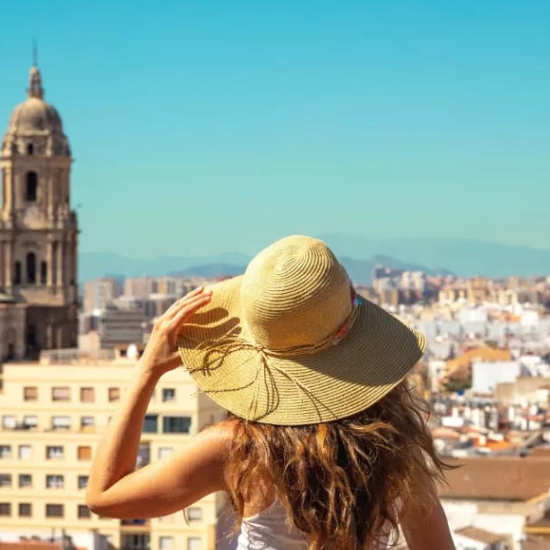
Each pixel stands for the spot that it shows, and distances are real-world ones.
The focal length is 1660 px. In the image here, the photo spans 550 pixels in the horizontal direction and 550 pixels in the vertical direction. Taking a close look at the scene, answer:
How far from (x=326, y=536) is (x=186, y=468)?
29cm

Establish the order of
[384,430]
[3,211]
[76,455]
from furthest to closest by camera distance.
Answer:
[3,211] > [76,455] > [384,430]

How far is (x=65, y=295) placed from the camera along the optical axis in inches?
2407

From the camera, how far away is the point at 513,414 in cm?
5337

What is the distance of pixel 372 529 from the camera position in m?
3.18

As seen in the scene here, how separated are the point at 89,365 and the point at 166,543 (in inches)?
175

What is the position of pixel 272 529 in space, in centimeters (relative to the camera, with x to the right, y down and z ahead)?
(0, 48, 315)

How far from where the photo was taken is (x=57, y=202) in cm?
6166

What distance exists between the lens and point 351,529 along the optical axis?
311cm

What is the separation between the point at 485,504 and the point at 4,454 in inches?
363

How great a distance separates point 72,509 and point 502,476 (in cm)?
882

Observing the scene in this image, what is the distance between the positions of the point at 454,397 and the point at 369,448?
6346 cm

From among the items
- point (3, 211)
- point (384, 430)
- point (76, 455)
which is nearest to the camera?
point (384, 430)

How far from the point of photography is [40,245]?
201 ft

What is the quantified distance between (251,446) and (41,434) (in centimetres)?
2820

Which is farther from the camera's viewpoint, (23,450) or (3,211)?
(3,211)

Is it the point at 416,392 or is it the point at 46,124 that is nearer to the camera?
the point at 416,392

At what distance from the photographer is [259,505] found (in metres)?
3.15

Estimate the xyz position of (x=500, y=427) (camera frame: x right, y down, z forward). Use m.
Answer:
(6.59, 4.46, 48.38)

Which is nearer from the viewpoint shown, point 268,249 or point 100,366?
point 268,249

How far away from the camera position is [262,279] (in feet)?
10.3

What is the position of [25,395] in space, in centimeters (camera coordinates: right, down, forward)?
(-473, 229, 3148)

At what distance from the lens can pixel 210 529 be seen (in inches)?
1104
